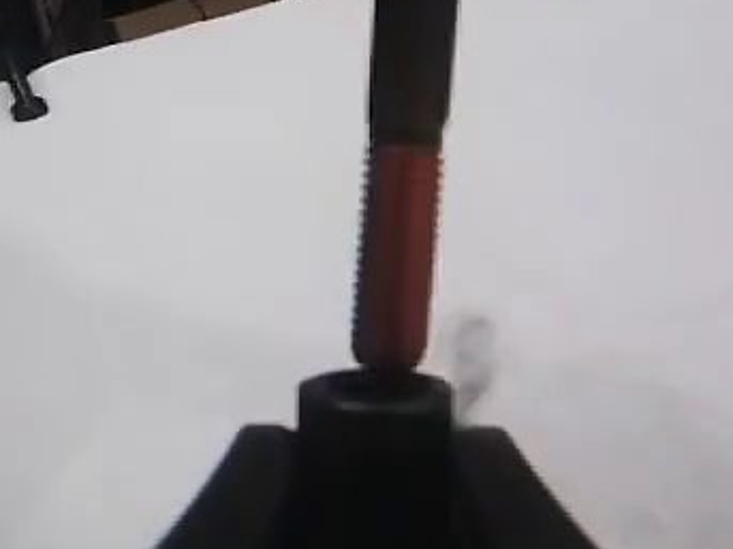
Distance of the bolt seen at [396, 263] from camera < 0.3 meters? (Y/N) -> Y
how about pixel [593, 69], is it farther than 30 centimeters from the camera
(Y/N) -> Y
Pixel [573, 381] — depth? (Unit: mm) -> Depth: 462 millimeters.
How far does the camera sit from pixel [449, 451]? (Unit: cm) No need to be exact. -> Maybe 11 centimeters.
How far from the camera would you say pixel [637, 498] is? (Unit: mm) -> Roughly 413 millimeters from the viewpoint.
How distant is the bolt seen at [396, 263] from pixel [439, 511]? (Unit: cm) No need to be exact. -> Roughly 3 centimeters.
